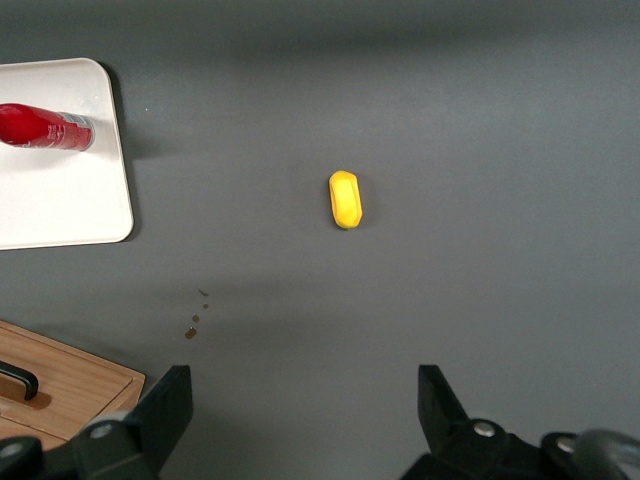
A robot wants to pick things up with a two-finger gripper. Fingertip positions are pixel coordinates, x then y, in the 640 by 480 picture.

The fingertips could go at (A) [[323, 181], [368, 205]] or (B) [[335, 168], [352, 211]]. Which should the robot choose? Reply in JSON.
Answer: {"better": "A", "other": "finger_hits_object"}

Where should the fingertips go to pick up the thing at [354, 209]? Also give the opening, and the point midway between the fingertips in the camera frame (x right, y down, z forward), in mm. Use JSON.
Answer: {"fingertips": [[325, 202], [365, 195]], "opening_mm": 59, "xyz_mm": [30, -60, 558]}

